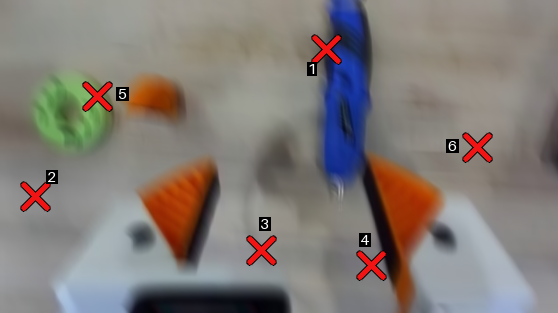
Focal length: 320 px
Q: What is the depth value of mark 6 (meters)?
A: 0.391 m
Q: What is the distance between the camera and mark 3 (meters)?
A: 0.408 m
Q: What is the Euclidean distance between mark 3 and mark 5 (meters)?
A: 0.279 m
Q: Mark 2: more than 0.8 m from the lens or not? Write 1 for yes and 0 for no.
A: 0
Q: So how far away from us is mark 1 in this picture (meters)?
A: 0.396 m
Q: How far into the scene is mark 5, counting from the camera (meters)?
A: 0.392 m
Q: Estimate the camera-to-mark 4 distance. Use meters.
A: 0.402 m
